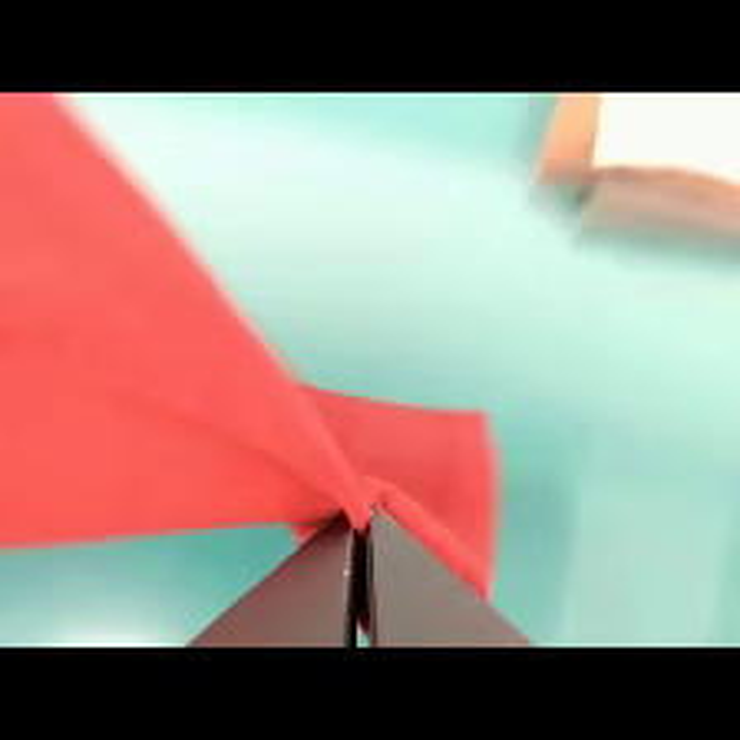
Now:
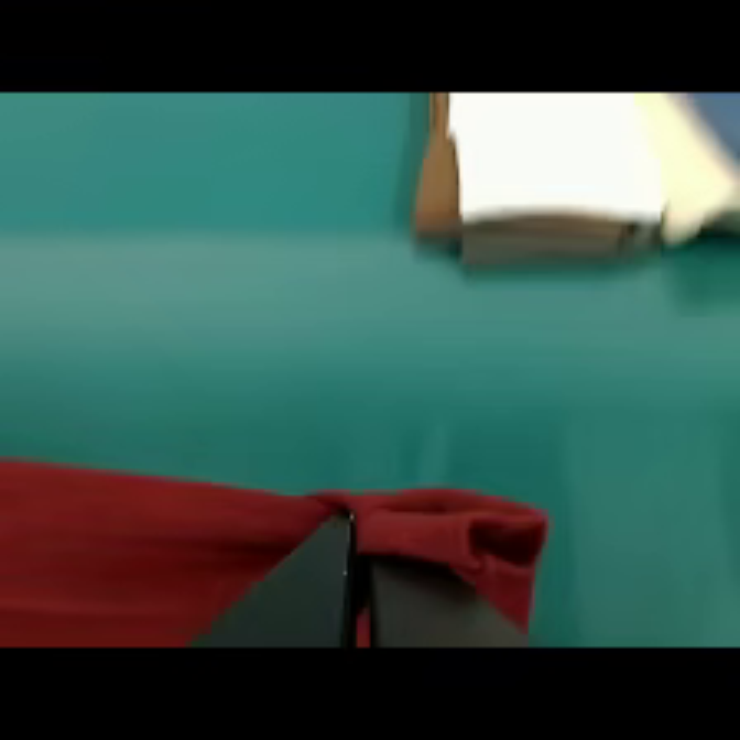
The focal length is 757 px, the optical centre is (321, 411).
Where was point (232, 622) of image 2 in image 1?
on the gripper
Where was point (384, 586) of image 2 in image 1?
on the gripper
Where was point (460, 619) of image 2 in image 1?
on the gripper
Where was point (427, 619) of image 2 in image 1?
on the gripper
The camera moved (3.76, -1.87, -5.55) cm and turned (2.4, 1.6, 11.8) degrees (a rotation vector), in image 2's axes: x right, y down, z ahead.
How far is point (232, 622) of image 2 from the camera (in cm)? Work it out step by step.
In image 1: it moves with the camera, so can't triangulate
Estimated depth ≈ 11.2 cm
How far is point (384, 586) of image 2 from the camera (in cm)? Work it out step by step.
In image 1: it moves with the camera, so can't triangulate
Estimated depth ≈ 12.8 cm
